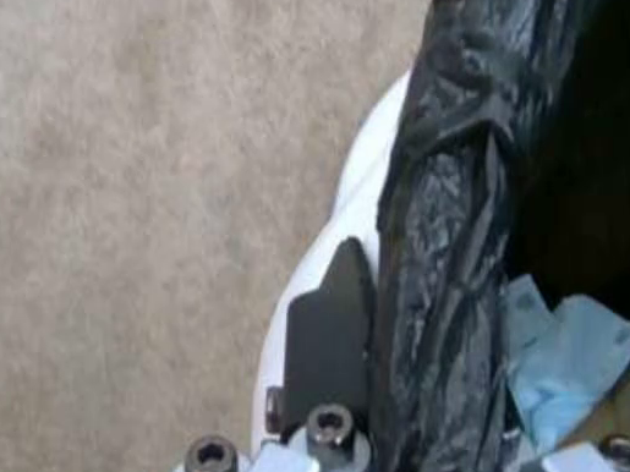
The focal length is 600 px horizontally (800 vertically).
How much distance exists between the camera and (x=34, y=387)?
44.8 cm

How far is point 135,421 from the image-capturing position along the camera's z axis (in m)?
0.459

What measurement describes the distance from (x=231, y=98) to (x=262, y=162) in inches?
2.66

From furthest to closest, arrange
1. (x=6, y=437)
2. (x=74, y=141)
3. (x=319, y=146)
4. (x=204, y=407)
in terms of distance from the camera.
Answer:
1. (x=319, y=146)
2. (x=74, y=141)
3. (x=204, y=407)
4. (x=6, y=437)

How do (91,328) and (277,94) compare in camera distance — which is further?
(277,94)

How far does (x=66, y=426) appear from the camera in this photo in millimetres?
442

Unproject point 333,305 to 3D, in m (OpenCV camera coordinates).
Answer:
(0.004, 0.010, 0.114)

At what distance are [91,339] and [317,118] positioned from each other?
0.992 feet

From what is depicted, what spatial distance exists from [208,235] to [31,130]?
176 millimetres

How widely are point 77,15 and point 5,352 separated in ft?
0.965

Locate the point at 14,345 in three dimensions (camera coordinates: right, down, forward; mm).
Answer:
(-232, 64, 457)

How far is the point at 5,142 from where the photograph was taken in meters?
0.535

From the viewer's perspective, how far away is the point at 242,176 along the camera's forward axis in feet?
1.948

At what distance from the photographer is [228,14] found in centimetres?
69.3

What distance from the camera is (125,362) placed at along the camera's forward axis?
1.563ft

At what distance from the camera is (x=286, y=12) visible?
28.49 inches

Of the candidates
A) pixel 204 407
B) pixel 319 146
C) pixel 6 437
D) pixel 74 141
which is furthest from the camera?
pixel 319 146

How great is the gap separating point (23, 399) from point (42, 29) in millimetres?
300

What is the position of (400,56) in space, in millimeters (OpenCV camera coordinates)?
(106, -165, 746)

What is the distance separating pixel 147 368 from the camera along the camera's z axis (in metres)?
0.479

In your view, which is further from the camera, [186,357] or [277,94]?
[277,94]

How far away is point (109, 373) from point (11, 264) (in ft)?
0.352

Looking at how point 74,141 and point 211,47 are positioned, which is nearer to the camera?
point 74,141
